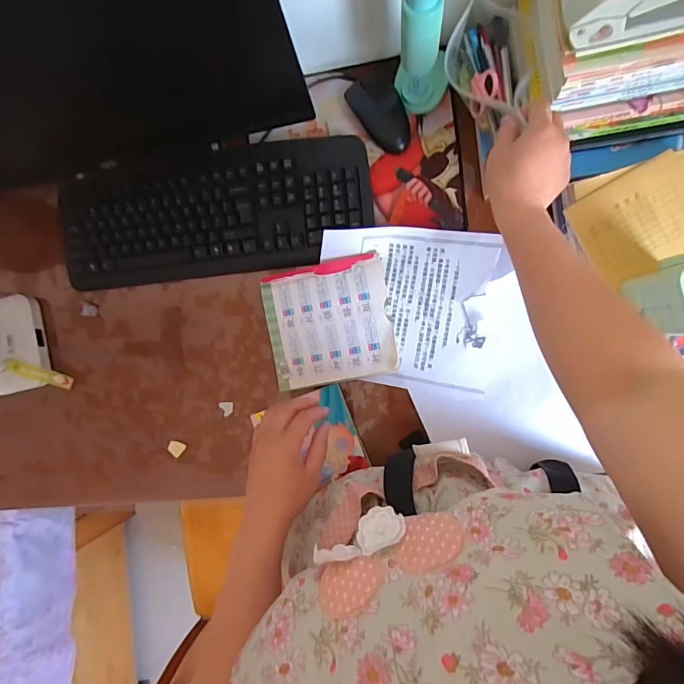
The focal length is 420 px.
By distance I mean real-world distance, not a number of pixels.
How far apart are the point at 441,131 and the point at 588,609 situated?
1.782ft

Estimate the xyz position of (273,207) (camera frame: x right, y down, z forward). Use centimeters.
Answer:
(-9.1, -18.0, 55.8)

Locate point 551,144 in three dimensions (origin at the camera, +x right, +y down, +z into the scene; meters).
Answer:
(0.200, -0.188, 0.397)

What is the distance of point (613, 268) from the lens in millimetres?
486

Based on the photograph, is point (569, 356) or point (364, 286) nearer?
point (569, 356)

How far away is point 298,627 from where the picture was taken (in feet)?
0.836

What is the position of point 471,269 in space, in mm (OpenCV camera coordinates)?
(164, -92, 527)

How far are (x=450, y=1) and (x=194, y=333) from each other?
0.519 m

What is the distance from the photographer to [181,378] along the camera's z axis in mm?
612

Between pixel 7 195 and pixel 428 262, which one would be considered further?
pixel 7 195

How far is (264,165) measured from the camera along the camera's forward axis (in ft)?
1.819

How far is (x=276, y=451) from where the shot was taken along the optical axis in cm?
41.3

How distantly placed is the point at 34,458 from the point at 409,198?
0.690 metres

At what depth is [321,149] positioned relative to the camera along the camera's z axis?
0.538 m

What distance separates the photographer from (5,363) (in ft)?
1.972

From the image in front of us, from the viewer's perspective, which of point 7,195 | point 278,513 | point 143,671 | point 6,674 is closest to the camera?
point 278,513

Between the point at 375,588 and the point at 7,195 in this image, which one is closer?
the point at 375,588

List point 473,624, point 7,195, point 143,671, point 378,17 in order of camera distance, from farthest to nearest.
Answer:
1. point 143,671
2. point 7,195
3. point 378,17
4. point 473,624

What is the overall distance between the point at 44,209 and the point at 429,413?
0.761m

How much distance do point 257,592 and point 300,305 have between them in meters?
0.332

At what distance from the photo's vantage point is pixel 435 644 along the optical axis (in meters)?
0.201

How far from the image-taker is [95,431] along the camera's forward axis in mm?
626

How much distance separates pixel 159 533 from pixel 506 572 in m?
1.631
